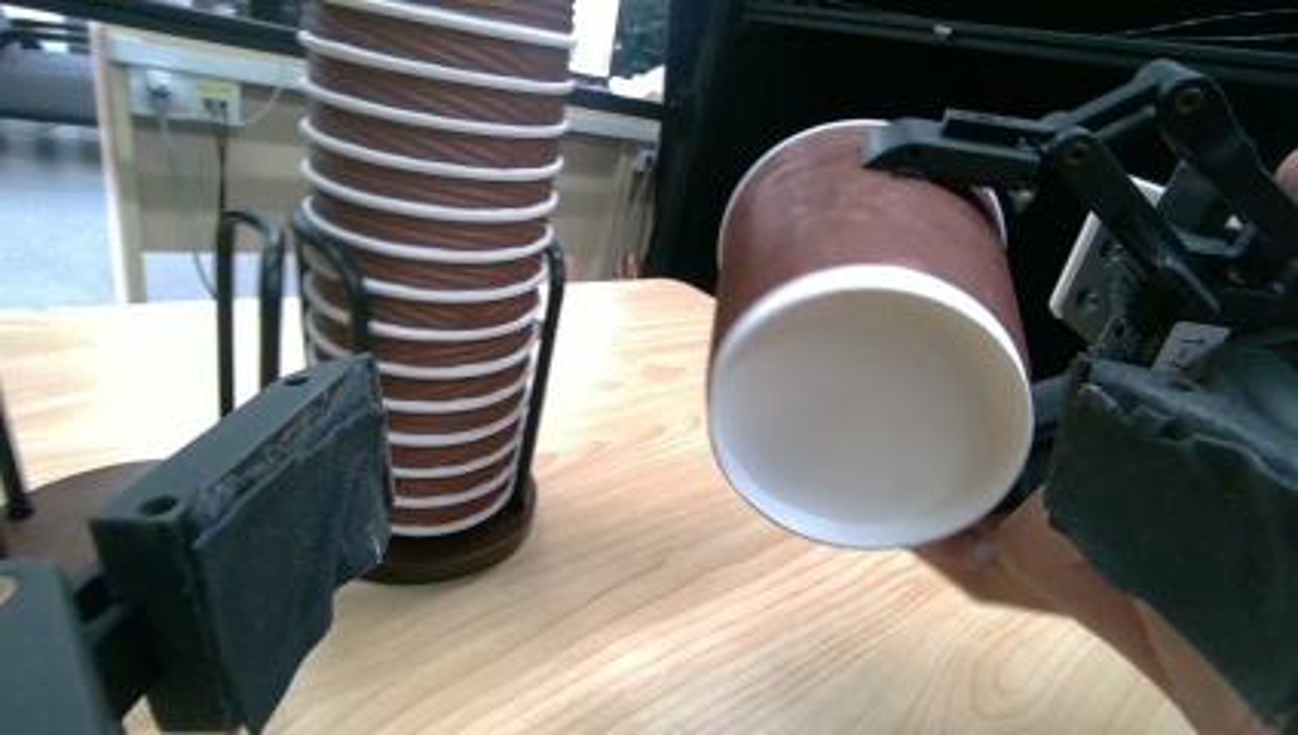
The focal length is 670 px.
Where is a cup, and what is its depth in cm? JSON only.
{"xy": [870, 390], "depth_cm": 13.9}
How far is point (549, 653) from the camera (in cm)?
24.5
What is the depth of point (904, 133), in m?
0.17
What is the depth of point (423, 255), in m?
0.21
